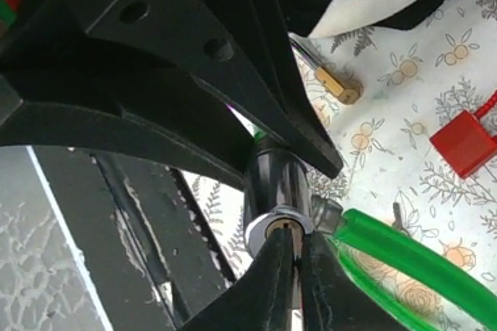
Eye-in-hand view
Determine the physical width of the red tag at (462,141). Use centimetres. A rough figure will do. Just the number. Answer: 3
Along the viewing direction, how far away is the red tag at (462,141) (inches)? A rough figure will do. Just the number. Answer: 14
